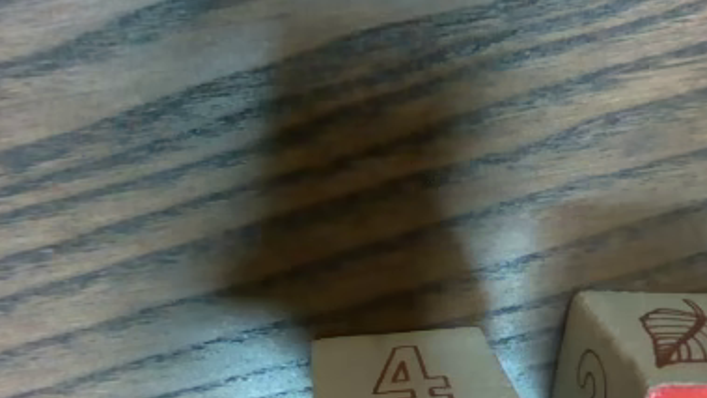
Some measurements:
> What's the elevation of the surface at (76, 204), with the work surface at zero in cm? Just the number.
0.0
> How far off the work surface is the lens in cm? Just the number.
9.6
